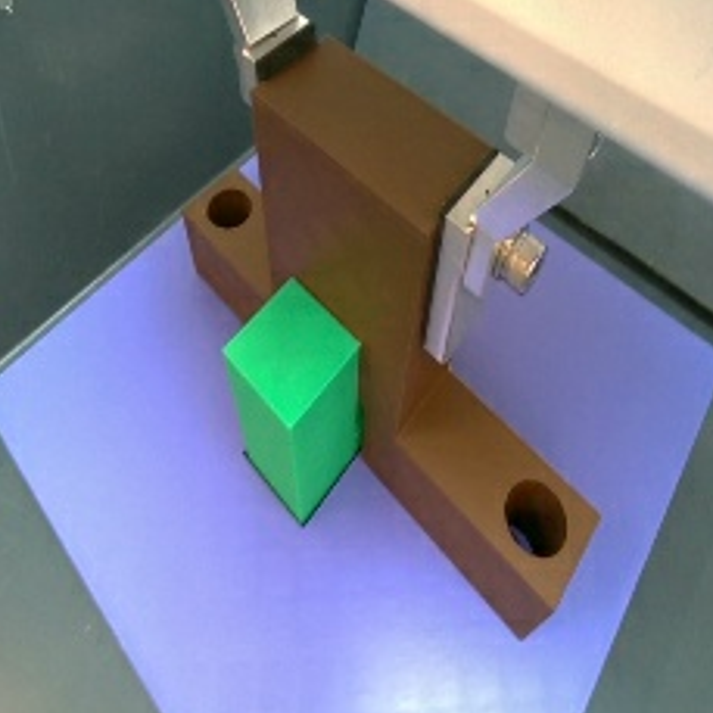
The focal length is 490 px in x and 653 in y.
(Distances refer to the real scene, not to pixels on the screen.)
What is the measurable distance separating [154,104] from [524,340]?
0.779 ft

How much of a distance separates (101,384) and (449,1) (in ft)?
0.60

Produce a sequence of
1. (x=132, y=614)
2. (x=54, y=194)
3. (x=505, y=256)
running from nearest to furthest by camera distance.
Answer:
(x=505, y=256)
(x=132, y=614)
(x=54, y=194)

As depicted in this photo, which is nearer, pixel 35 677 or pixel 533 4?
pixel 533 4

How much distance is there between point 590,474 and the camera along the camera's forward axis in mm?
192

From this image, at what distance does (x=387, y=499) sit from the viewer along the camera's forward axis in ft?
0.61

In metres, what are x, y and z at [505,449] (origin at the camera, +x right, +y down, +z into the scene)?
(0.049, 0.023, 0.162)

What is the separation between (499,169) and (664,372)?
0.14 metres

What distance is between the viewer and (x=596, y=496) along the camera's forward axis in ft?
0.62

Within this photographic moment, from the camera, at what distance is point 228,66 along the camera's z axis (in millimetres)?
317

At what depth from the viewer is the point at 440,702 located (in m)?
0.16

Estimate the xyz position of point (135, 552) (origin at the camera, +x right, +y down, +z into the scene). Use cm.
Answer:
(-8.0, 5.3, 17.2)

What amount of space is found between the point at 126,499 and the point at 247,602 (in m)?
0.06

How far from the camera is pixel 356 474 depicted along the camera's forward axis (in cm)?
18.9

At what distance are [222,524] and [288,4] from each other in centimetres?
13.2

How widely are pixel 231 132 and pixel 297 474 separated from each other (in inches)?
9.55

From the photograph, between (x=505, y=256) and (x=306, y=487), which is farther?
(x=306, y=487)

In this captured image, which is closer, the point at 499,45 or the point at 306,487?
the point at 499,45

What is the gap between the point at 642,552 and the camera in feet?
0.59

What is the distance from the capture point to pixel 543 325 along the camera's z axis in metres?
0.22

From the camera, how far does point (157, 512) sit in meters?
0.18

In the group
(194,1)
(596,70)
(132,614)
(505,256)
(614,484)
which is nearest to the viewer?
(596,70)

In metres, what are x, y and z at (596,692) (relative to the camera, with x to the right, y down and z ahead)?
(0.101, 0.107, 0.210)
